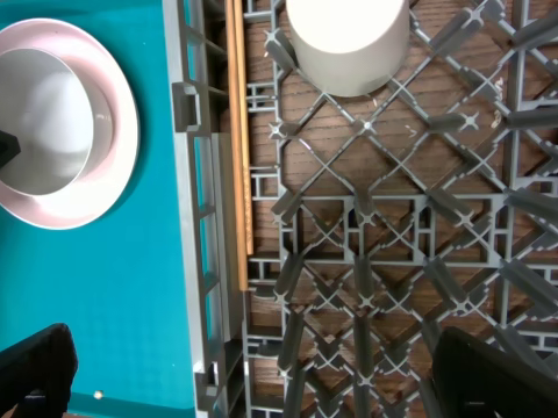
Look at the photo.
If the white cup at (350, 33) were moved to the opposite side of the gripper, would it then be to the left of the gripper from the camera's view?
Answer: yes
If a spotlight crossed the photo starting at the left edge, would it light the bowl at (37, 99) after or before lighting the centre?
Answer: before
